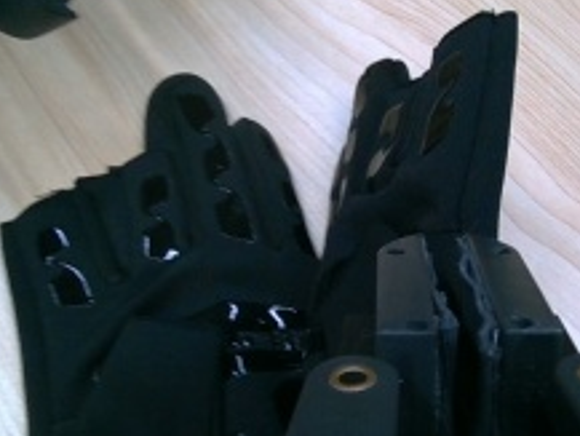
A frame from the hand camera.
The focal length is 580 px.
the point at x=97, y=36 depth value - 10.3 in.
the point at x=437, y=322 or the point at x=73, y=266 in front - The point at x=437, y=322.
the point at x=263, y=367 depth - 7.0 in.
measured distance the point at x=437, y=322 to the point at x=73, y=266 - 5.9 in.
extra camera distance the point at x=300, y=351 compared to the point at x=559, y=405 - 4.7 in.
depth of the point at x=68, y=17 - 6.9 in.
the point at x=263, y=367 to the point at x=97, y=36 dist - 6.4 in.
